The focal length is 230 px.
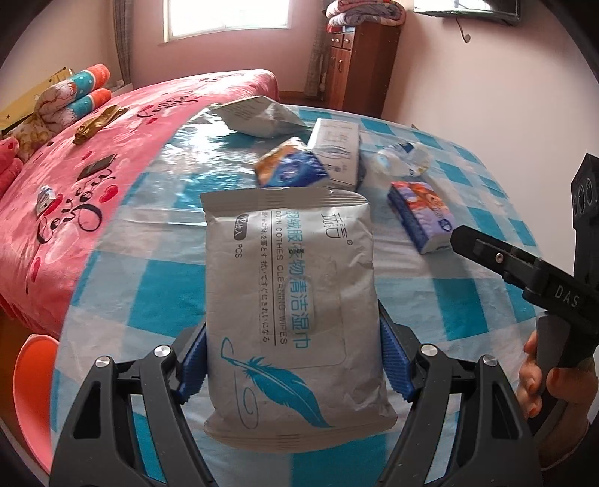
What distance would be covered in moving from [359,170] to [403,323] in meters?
0.15

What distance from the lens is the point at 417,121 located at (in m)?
0.97

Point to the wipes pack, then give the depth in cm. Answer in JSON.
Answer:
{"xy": [292, 311], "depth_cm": 9.1}

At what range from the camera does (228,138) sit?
0.27 metres

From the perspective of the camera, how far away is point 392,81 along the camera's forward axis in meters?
1.16

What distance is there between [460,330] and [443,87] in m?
1.10

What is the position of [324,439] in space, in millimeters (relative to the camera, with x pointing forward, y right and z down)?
(69, 12, 81)

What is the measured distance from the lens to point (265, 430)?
0.228 ft

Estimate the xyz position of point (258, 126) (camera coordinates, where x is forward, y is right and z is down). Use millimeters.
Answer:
(259, -47, -148)

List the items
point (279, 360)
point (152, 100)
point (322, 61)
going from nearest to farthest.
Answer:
point (279, 360)
point (152, 100)
point (322, 61)

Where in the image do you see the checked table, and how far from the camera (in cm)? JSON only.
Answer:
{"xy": [441, 296], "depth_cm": 15.7}

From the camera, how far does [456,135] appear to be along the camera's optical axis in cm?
69.4

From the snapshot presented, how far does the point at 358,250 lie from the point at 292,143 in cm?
15.1

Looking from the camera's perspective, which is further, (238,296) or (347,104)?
(347,104)

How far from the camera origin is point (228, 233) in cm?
10.7

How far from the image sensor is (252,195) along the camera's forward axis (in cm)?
12.3

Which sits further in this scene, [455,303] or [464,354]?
[455,303]

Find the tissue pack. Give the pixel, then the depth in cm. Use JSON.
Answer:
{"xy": [419, 214], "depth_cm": 17.6}

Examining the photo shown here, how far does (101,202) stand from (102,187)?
71mm

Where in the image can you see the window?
[224,14]

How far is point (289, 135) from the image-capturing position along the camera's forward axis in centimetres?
29.0
